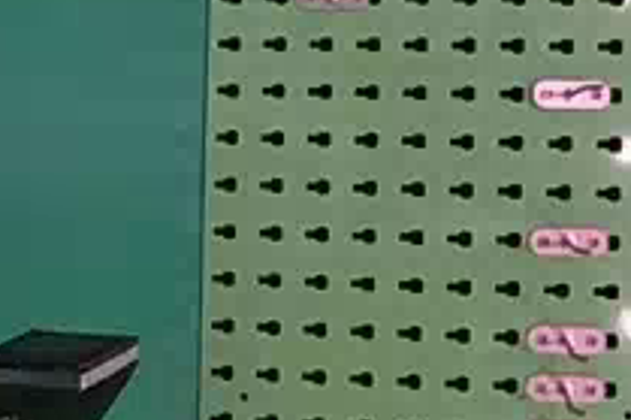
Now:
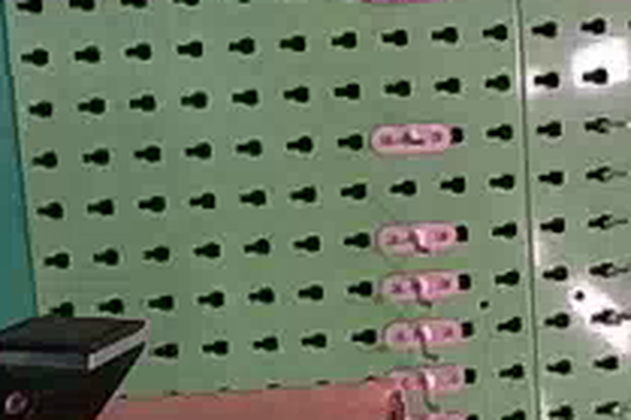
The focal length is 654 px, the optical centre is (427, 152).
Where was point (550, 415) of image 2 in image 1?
out of view
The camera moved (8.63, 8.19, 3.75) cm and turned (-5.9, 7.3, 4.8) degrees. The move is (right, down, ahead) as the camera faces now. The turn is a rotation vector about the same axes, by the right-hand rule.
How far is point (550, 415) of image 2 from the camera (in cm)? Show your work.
Match in image 1: out of view, so can't triangulate
Depth ≈ 79.9 cm
